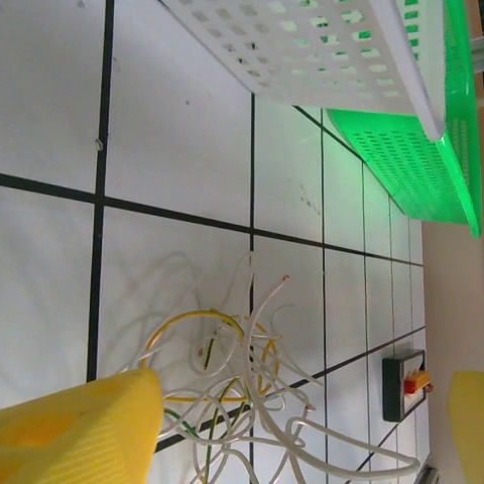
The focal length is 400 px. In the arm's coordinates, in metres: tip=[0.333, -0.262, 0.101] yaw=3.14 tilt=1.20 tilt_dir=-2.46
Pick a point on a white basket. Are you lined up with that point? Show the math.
White basket: at (343, 54)
Going straight down, the gripper lands at: (64, 365)
Gap right in the picture ~ 0.058 m
Gap up in the picture ~ 0.126 m
Picture right, in the arm's axes = (cos(yaw), sin(yaw)) = (cos(3.14), sin(3.14)) = (-1.000, 0.002)
Picture up, in the arm's axes = (-sin(yaw), cos(yaw)) = (-0.002, -1.000)
Move = gap right * picture right + gap up * picture up = 0.058 * (-1.000, 0.002) + 0.126 * (-0.002, -1.000) = (-0.058, -0.126) m
Goal = tip + move = (0.333, -0.262) + (-0.058, -0.126) = (0.275, -0.388) m
Length of the move = sqrt((-0.058)**2 + (-0.126)**2) = 0.139 m
Lined up (within 0.02 m)? 0.139 >= 0.02, so no
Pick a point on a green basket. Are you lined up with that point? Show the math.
Green basket: at (431, 178)
Going straight down, the gripper lands at: (64, 365)
Gap right in the picture ~ 0.313 m
Gap up in the picture ~ 0.148 m
Picture right, in the arm's axes = (cos(yaw), sin(yaw)) = (cos(3.14), sin(3.14)) = (-1.000, 0.002)
Picture up, in the arm's axes = (-sin(yaw), cos(yaw)) = (-0.002, -1.000)
Move = gap right * picture right + gap up * picture up = 0.313 * (-1.000, 0.002) + 0.148 * (-0.002, -1.000) = (-0.313, -0.147) m
Goal = tip + move = (0.333, -0.262) + (-0.313, -0.147) = (0.020, -0.409) m
Length of the move = sqrt((-0.313)**2 + (-0.147)**2) = 0.346 m
Lined up (within 0.02 m)? 0.346 >= 0.02, so no
